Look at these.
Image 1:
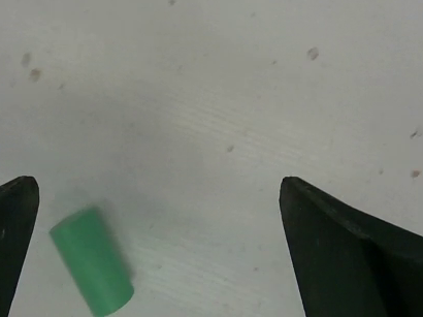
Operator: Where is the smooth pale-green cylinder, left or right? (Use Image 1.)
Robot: left
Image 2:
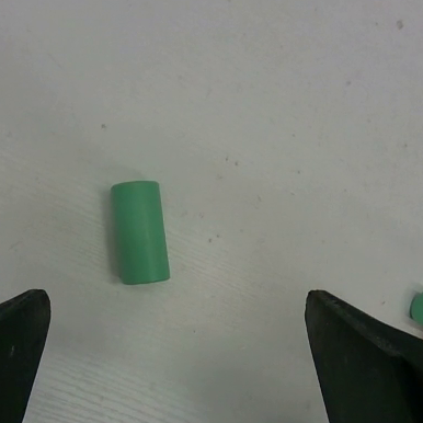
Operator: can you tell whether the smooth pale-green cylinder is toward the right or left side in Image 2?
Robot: left
